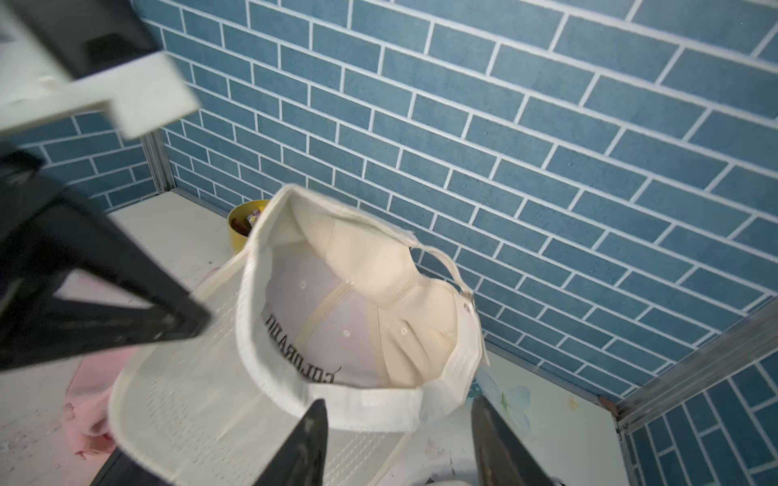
Q1. Along the tool's pointing axis, how far past the tip is the cream COLORADO baseball cap @ (363, 301) (millimeters)?
A1. ~170 mm.

Q2. Is the cream COLORADO baseball cap @ (363, 301) rightward of where the gripper currently is? (Y/N)
A2. N.

